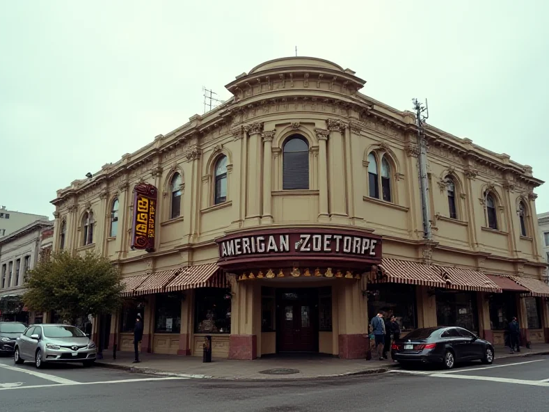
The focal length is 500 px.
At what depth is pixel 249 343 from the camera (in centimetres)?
1869

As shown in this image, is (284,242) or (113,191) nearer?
(284,242)

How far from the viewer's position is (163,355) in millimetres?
22381

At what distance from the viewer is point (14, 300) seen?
39988 millimetres

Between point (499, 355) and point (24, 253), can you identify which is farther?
point (24, 253)

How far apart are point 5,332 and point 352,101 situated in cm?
1971

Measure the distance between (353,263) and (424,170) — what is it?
7.76m

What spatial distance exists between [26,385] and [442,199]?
63.9 feet

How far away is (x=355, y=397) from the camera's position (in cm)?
1005

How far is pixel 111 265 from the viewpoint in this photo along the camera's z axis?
2350 centimetres

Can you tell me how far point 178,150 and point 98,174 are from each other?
32.5ft

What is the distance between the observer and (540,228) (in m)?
57.0

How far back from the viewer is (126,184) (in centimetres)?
2862

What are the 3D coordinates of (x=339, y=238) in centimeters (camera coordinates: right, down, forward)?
(229, 113, 1747)

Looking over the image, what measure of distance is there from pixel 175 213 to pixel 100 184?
9.03 meters

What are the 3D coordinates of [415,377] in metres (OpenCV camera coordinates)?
(3.83, 4.67, 13.59)

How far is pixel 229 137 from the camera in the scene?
22.0 metres

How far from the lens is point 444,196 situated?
2483 centimetres

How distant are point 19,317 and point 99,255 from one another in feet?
61.9

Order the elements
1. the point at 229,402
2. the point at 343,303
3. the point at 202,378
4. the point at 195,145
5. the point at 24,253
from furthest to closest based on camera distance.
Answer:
the point at 24,253 → the point at 195,145 → the point at 343,303 → the point at 202,378 → the point at 229,402

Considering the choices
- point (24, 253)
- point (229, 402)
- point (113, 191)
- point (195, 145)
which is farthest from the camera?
point (24, 253)

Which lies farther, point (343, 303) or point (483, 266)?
point (483, 266)

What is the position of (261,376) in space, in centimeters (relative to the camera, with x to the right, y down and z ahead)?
(-37, 496, 1455)
